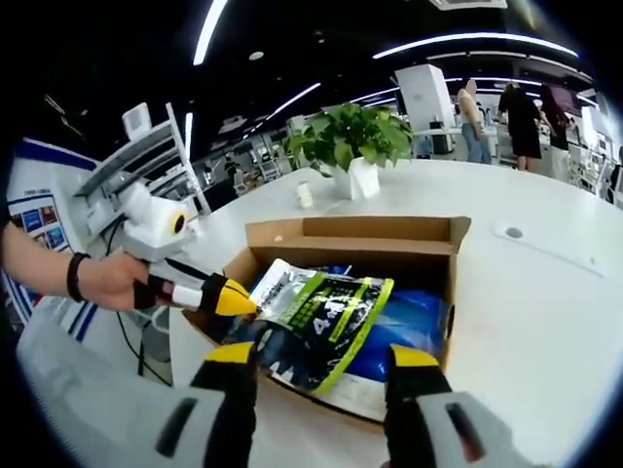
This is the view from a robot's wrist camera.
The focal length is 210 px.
What's the depth to the pouch at (326,322)?
A. 8.2 cm
B. 2.1 cm
C. 4.1 cm
D. 16.4 cm
D. 16.4 cm
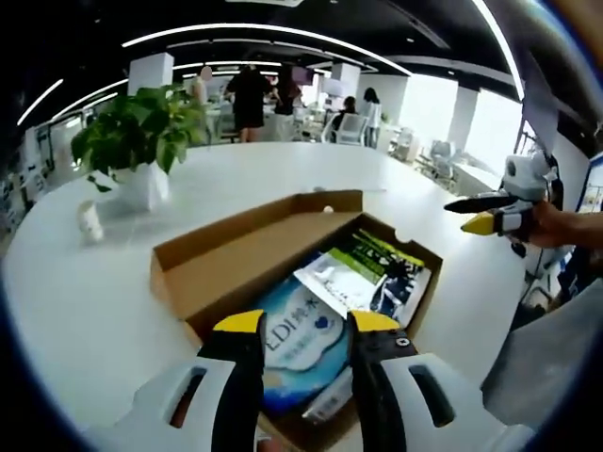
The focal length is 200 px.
What's the depth to the cardboard shoe box at (254,241)?
A. 58.5 cm
B. 7.3 cm
C. 14.6 cm
D. 29.2 cm
D. 29.2 cm
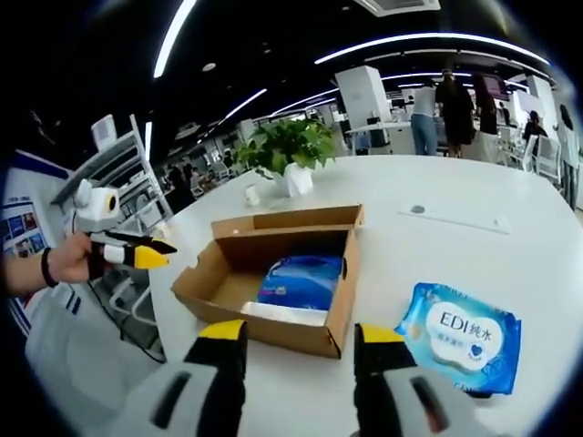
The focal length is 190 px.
What's the depth to the box at (342,300)?
A. 10.0 cm
B. 5.1 cm
C. 19.3 cm
C. 19.3 cm
